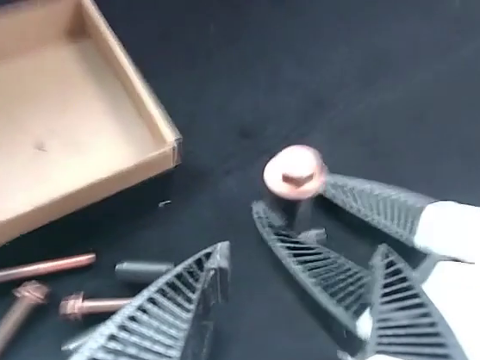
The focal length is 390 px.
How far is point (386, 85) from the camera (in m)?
0.395
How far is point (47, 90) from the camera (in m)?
0.305
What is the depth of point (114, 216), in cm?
29.4
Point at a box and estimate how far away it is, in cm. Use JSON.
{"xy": [87, 185], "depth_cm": 25.4}
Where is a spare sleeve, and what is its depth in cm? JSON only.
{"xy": [142, 270], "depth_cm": 27.8}
